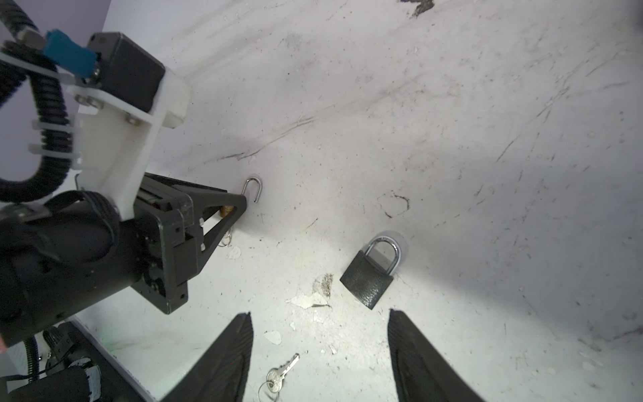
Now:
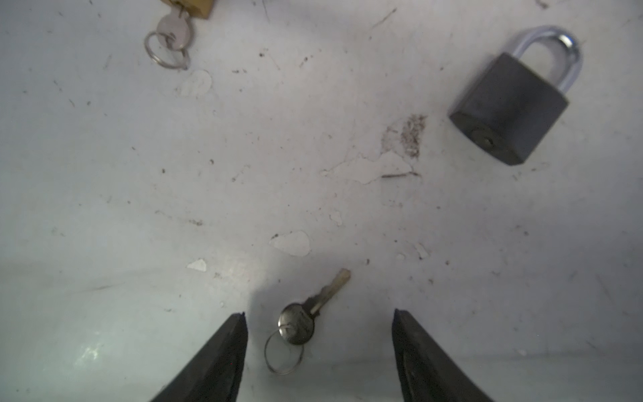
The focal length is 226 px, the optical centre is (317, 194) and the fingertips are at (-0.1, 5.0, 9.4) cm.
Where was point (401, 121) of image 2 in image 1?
[321, 276]
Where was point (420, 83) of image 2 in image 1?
[329, 257]
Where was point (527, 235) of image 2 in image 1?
[388, 347]
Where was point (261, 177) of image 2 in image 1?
[260, 301]
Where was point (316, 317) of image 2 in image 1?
[284, 378]
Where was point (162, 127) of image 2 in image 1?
[221, 272]
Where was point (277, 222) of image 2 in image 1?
[267, 325]
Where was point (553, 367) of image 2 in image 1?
out of view
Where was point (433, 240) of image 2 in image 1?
[338, 344]
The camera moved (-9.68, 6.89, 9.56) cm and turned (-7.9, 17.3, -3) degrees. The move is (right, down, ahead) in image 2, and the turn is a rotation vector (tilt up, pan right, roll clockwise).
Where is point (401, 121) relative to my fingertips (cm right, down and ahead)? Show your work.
Match in image 1: (321, 276)
Lens distortion: small
Corrected for the turn = (321, 276) rotated by (7.9, -17.3, 3) degrees = (249, 243)
Disparity in x = 249 - 401 = -152 px
Pixels from centre = 249 - 317 = -68 px
Depth = (focal length · move right - pixels from centre · move ahead) / disparity = (226 · (-9.68) - (-68) · 9.56) / (-152) = (-2187.68 - (-650.08)) / (-152) = -1537.6 / (-152) = 10.1 cm
Right of the camera ≈ 3.8 cm
Down from the camera ≈ -3.1 cm
From the fingertips = (right, down, depth) - fingertips = (3.8, -3.1, 10.1) - (-0.1, 5.0, 9.4) = (3.9, -8.1, 0.7) cm
If I closed now, would that point be between the fingertips? no
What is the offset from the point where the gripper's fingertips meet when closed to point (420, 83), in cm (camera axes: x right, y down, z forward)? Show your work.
Match in image 1: (329, 257)
Lens distortion: small
Corrected for the turn = (329, 257) rotated by (7.9, -17.3, 3) degrees = (258, 224)
Disparity in x = 258 - 420 = -162 px
Pixels from centre = 258 - 317 = -59 px
Depth = (focal length · move right - pixels from centre · move ahead) / disparity = (226 · (-9.68) - (-59) · 9.56) / (-162) = (-2187.68 - (-564.04)) / (-162) = -1623.64 / (-162) = 10.0 cm
Right of the camera ≈ 4.6 cm
Down from the camera ≈ -4.7 cm
From the fingertips = (right, down, depth) - fingertips = (4.6, -4.7, 10.0) - (-0.1, 5.0, 9.4) = (4.7, -9.7, 0.6) cm
If I closed now, would that point be between the fingertips? no
